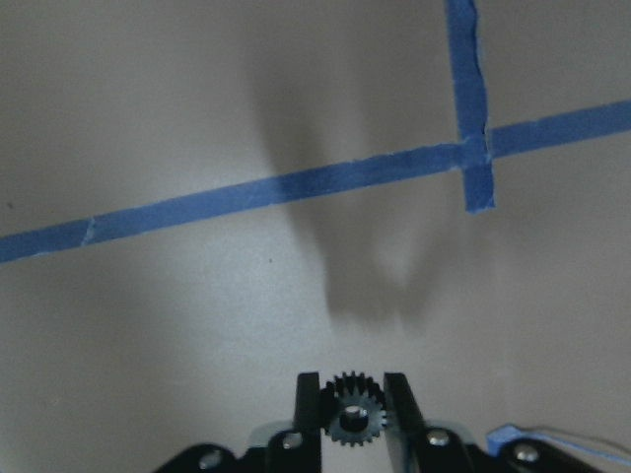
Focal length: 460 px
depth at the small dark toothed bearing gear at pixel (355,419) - 15.2 cm
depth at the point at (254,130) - 15.2 cm
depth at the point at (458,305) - 17.5 cm
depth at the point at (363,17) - 13.7 cm
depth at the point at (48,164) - 15.9 cm
